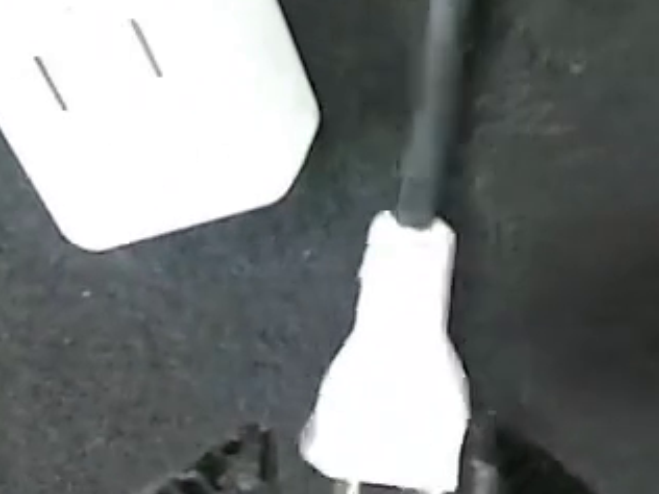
Identify the one closer to the camera: the point at (247, 157) or the point at (359, 196).

point at (247, 157)

How far off is the point at (545, 61) from whoever took this picture in inches? A rough figure will do. Just the number.

4

does the point at (26, 96) sit closer to the lens than the point at (587, 355) does

yes

what depth is the point at (557, 113) at
(Unit: inches) A rough figure will do. Just the number.

4

